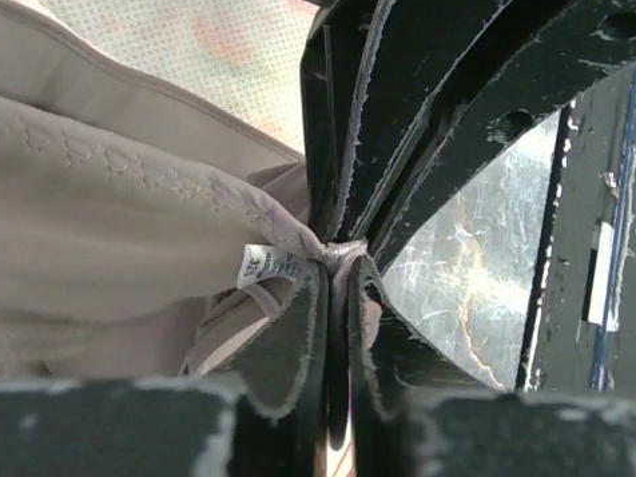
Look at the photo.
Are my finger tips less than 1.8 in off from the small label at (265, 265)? Yep
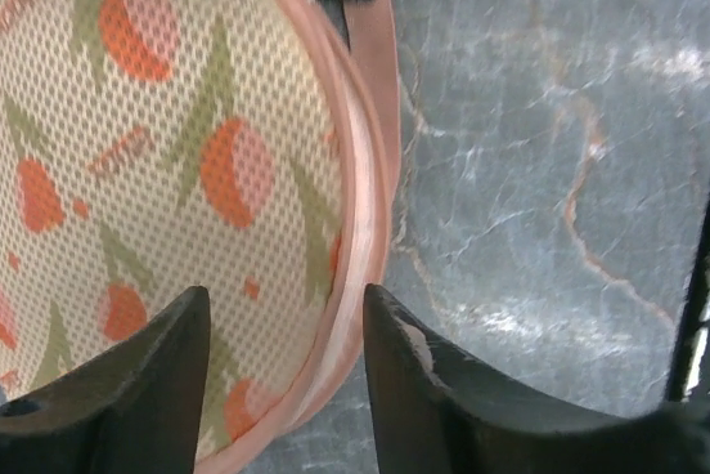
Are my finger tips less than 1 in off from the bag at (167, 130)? Nope
